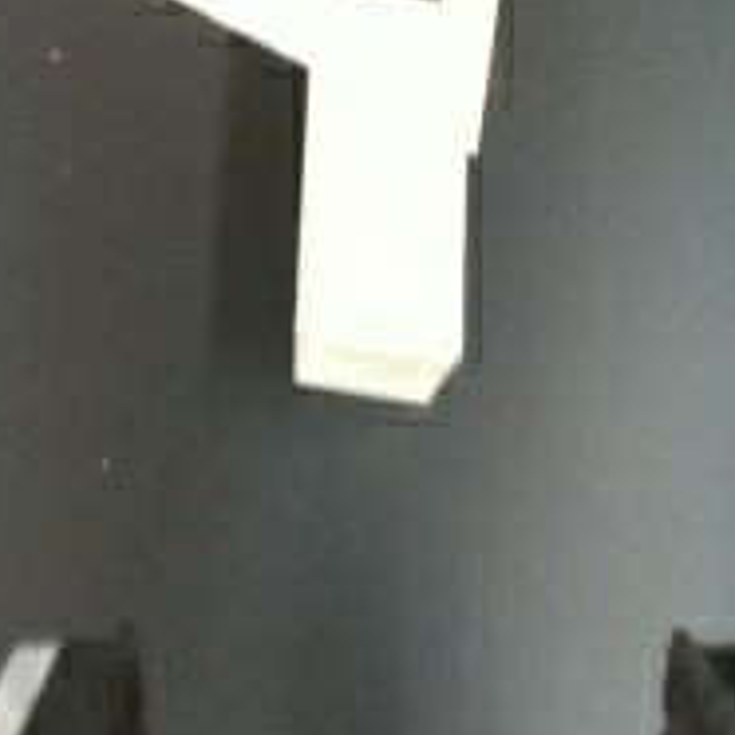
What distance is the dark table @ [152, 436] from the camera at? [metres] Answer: 0.134
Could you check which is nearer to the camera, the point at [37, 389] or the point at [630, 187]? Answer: point at [37, 389]
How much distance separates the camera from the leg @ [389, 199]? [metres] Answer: 0.116
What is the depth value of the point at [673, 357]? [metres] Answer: 0.151
